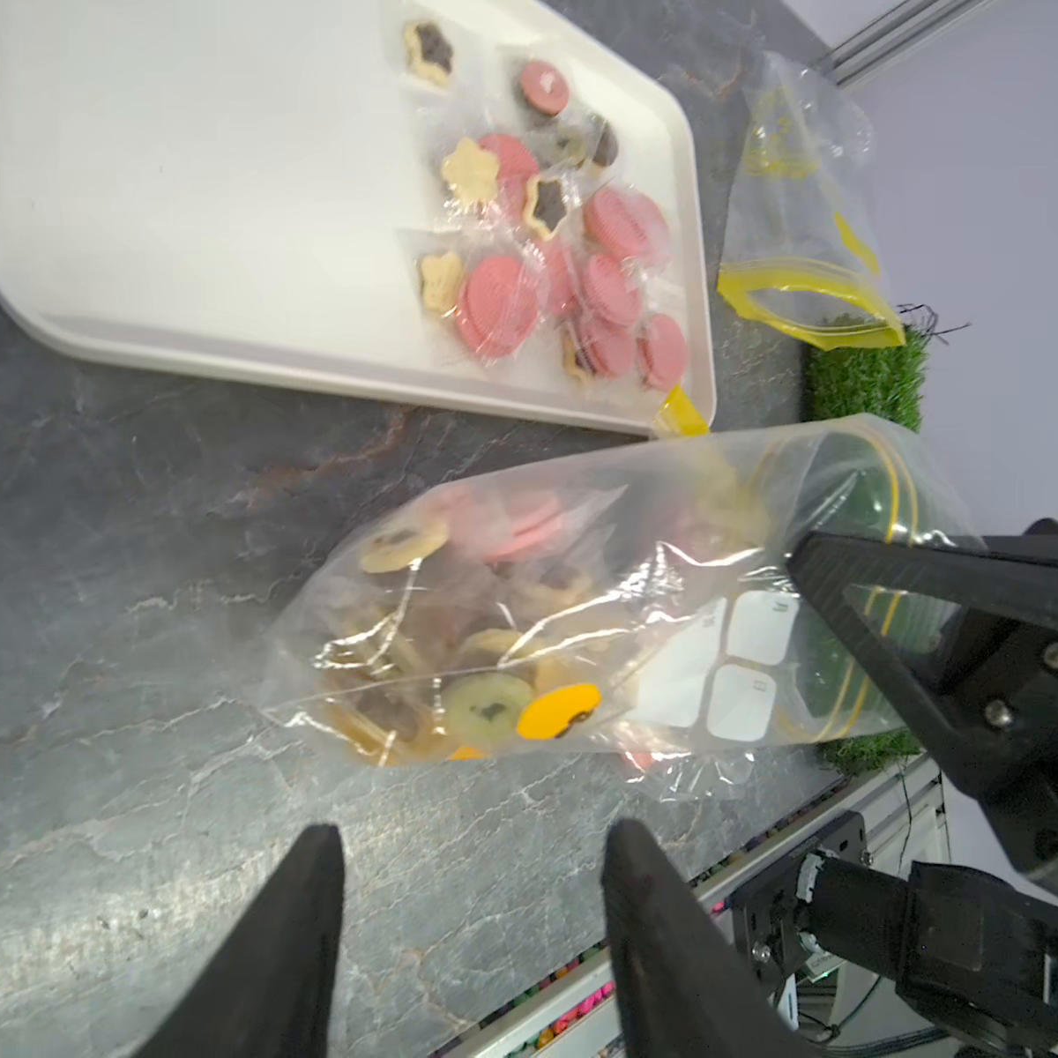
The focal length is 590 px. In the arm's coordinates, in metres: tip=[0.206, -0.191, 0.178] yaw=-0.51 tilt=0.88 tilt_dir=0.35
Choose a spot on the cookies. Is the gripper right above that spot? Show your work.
Cookies: at (511, 540)
Spot straight below the gripper: (196, 724)
Offset right in the image ≈ 0.054 m
Offset up in the image ≈ 0.057 m
Image right, in the arm's axes = (cos(yaw), sin(yaw)) = (cos(-0.51), sin(-0.51)) = (0.873, -0.488)
Image up, in the arm's axes = (-sin(yaw), cos(yaw)) = (0.488, 0.873)
Move = offset right * image right + offset up * image up = 0.054 * (0.873, -0.488) + 0.057 * (0.488, 0.873) = (0.075, 0.023) m
Target = tip + move = (0.206, -0.191) + (0.075, 0.023) = (0.281, -0.168) m
Length of the move = sqrt(0.075^2 + 0.023^2) = 0.078 m
Lined up (within 0.02 m)? 0.078 >= 0.02, so no
